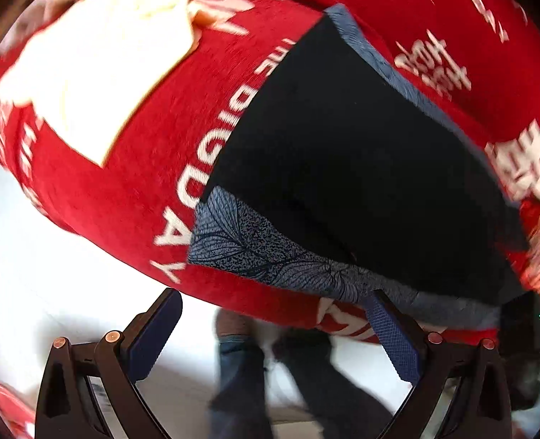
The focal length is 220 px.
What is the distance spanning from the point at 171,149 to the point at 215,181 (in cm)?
6.5

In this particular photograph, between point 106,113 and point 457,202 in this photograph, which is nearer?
point 106,113

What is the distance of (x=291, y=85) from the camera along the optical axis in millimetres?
171

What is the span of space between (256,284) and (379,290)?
12.2cm

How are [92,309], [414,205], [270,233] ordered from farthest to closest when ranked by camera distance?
[92,309], [414,205], [270,233]

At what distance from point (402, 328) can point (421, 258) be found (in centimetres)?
16.5

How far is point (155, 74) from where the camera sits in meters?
0.16

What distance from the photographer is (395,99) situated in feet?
0.78

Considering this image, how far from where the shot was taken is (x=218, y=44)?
181mm

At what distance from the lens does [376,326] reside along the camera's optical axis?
9.1 cm

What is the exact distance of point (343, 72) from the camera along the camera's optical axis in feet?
0.67

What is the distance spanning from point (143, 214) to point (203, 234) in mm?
88

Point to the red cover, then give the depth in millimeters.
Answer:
(127,182), 163 millimeters

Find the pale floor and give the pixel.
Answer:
[56,275]

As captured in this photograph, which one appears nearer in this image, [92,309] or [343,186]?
[343,186]

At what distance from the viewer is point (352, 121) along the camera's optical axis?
193 mm

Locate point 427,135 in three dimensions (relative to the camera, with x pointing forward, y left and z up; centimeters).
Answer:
(24.1, -22.6, 12.3)

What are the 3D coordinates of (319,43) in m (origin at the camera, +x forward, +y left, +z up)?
(0.185, -0.055, 0.198)

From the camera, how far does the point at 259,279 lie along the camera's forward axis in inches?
5.24
